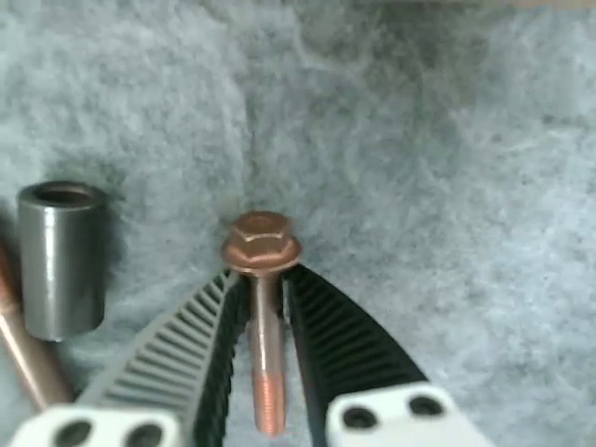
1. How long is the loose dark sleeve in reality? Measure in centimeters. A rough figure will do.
roughly 4 cm
